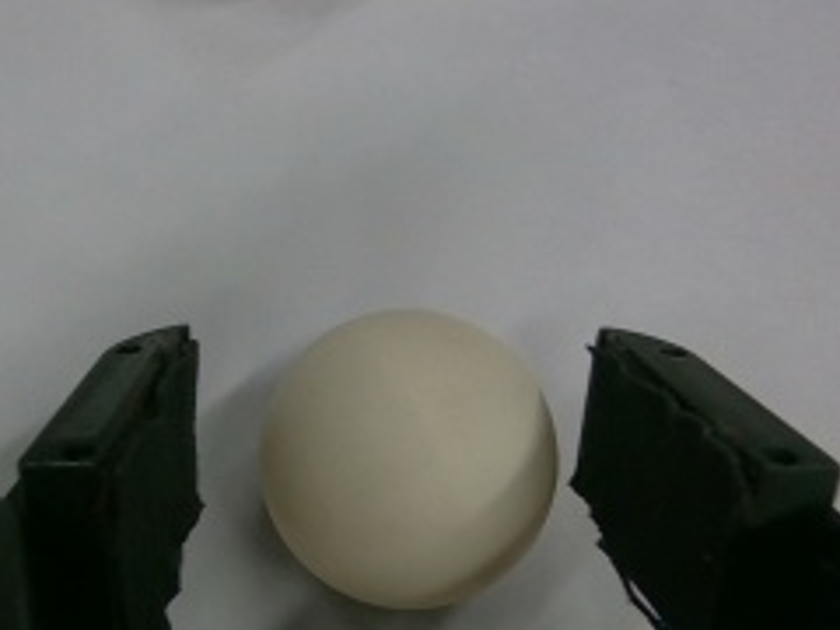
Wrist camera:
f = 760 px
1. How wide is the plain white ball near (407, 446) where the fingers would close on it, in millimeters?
Looks like 33 millimeters.
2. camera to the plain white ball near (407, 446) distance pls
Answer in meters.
It's roughly 0.081 meters from the lens.
